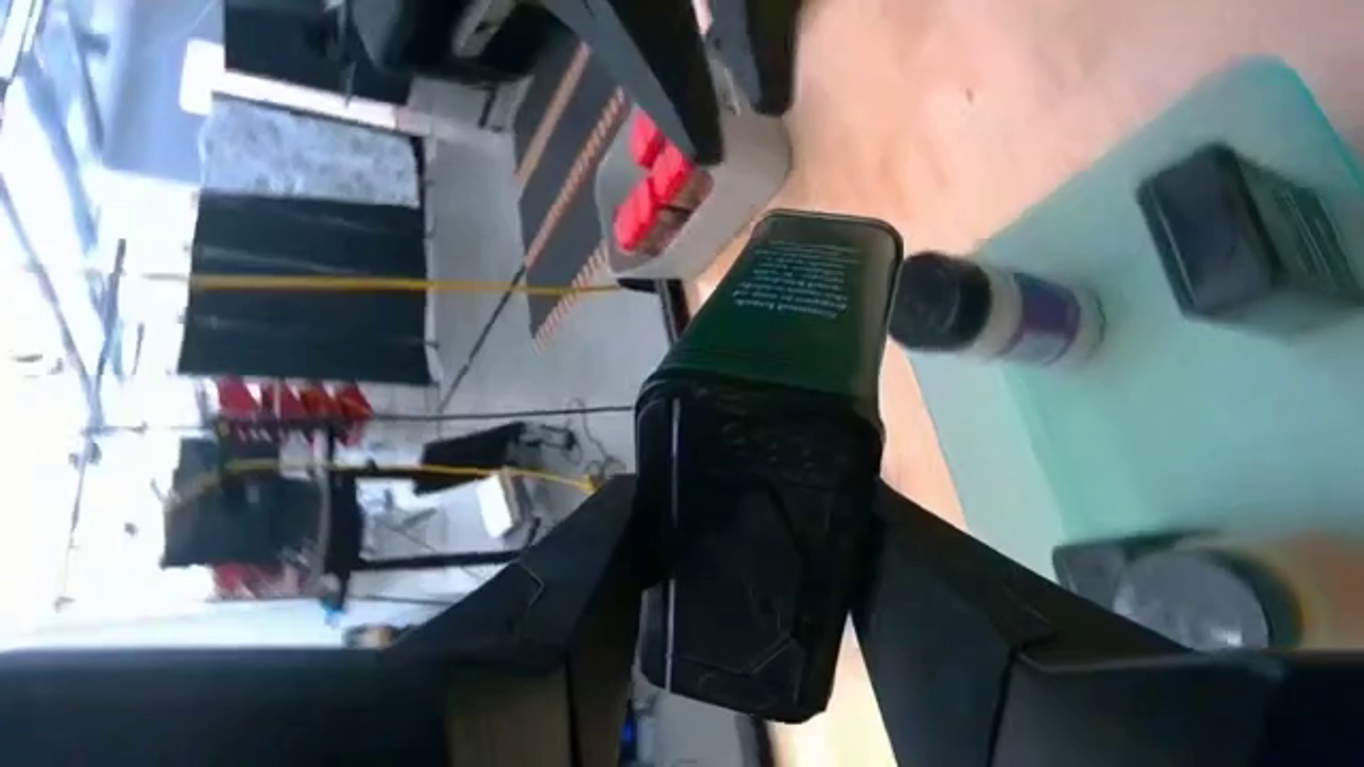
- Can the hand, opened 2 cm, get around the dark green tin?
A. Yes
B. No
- B
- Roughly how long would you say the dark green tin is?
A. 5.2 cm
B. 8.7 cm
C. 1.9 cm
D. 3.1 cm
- B
